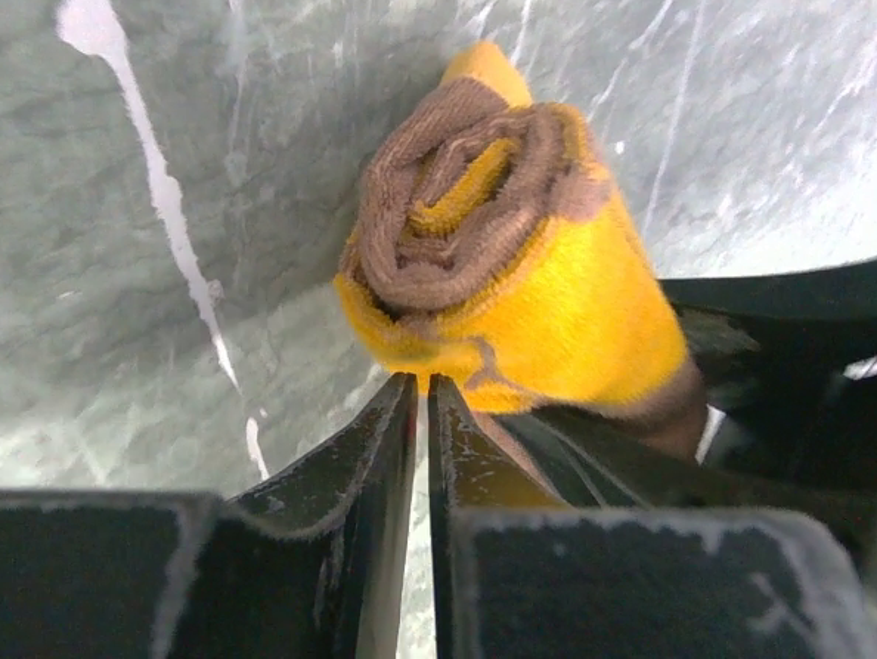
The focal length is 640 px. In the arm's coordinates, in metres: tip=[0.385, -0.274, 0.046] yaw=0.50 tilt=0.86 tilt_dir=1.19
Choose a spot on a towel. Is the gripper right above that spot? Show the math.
Towel: pixel (498, 290)
Spot straight below the gripper: (330, 330)
Gap right in the picture: about 0.005 m
Gap up in the picture: about 0.028 m
Picture right, in the arm's axes = (cos(yaw), sin(yaw)) = (cos(0.50), sin(0.50)) = (0.878, 0.479)
Picture up, in the arm's axes = (-sin(yaw), cos(yaw)) = (-0.479, 0.878)
Move = gap right * picture right + gap up * picture up = 0.005 * (0.878, 0.479) + 0.028 * (-0.479, 0.878) = (-0.009, 0.027) m
Goal = tip + move = (0.385, -0.274) + (-0.009, 0.027) = (0.376, -0.247) m
Length of the move = sqrt((-0.009)^2 + 0.027^2) = 0.028 m
Lined up (within 0.02 m)? 0.028 >= 0.02, so no
